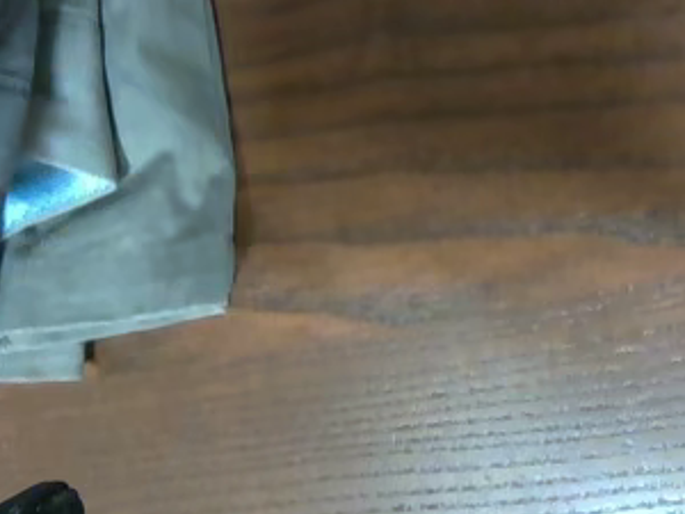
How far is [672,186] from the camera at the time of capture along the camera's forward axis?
16.4 centimetres

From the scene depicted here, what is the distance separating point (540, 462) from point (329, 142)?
0.093m

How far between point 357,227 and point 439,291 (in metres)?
0.026

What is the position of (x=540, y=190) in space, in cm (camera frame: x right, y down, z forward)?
(4.7, -1.6, 17.2)

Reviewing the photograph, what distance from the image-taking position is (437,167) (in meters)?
0.178

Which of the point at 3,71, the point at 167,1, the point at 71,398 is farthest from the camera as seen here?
the point at 71,398

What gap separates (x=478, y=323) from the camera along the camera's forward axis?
0.177 meters

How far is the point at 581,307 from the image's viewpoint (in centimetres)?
17.1

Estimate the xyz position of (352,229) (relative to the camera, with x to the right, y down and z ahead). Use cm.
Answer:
(0.3, -0.7, 18.4)

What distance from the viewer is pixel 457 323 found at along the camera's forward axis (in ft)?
0.587

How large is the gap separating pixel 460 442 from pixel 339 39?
0.103 metres

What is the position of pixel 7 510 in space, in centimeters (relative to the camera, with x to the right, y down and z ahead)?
(-3.6, 2.8, 8.6)

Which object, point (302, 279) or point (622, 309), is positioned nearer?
point (622, 309)

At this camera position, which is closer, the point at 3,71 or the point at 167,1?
the point at 3,71

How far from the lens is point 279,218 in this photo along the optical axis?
0.189m

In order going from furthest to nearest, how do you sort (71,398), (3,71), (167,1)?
(71,398)
(167,1)
(3,71)

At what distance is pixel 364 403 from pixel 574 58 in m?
0.098

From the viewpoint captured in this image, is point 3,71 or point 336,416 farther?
point 336,416

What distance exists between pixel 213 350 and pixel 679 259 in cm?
11.7

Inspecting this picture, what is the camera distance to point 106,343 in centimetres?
20.3

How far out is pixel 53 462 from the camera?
0.210 metres

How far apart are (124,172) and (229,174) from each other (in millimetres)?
24

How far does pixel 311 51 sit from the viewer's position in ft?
0.604
